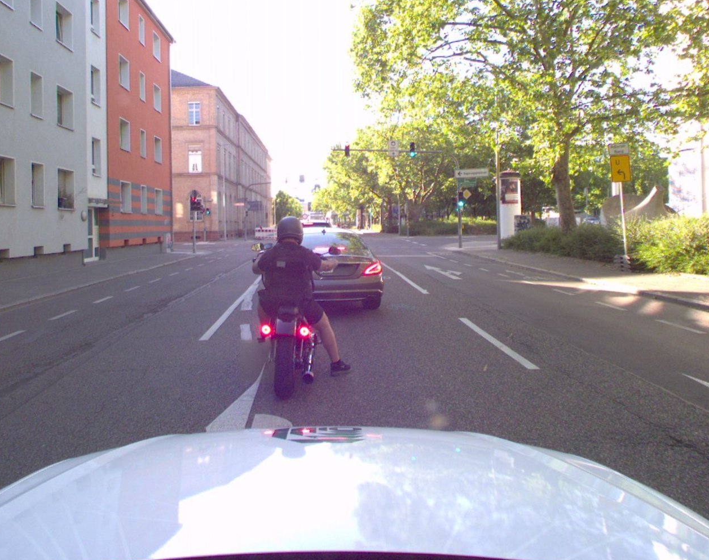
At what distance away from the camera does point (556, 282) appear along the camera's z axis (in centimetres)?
1411

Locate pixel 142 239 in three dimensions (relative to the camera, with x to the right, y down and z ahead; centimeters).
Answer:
(-1030, -191, 2547)

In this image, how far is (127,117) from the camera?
23277 millimetres

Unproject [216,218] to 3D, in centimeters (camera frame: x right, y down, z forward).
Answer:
(-1240, -543, 4742)

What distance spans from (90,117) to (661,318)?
19219 mm

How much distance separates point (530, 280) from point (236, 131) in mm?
49960

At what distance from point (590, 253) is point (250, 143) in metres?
57.5

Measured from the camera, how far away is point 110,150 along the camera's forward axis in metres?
21.5

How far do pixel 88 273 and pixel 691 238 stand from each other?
17029 mm

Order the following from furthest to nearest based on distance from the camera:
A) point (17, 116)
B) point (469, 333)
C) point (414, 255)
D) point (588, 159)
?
point (588, 159)
point (414, 255)
point (17, 116)
point (469, 333)

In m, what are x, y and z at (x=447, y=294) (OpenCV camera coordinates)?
(1.85, 0.25, 11.57)

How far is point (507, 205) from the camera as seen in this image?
32478 millimetres

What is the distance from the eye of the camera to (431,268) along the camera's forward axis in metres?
18.2

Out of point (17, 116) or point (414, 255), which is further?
point (414, 255)

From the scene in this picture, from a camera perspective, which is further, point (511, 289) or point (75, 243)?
point (75, 243)

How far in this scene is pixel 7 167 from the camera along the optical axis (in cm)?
1434

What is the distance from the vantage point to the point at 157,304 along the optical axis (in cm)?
1081

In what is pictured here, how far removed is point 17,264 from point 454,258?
53.8 feet

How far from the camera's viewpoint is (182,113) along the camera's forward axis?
1822 inches

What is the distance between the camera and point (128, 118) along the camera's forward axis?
23.3 m

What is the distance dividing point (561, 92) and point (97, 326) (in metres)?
15.5

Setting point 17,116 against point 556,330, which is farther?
point 17,116

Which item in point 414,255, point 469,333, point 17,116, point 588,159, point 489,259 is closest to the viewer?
point 469,333
